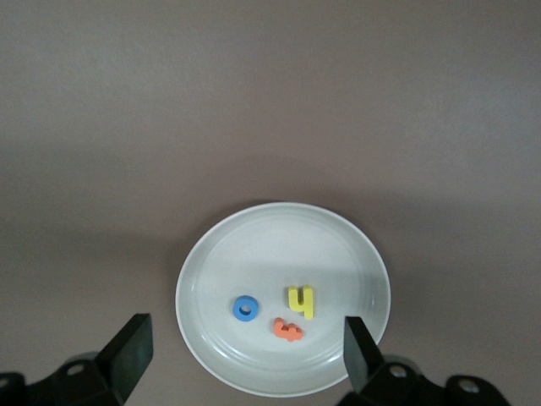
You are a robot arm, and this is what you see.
Which object has the greater depth, pixel <51, 277> or pixel <167, 44>? Tell me briefly.
The farther one is pixel <51, 277>.
i need the depth for the beige plate at <253, 245>
A rough figure will do. Tell me briefly.
Around 0.31 m.
Camera distance of pixel <13, 272>? A rough figure will do. Tell me briefly.
Depth: 0.32 m.
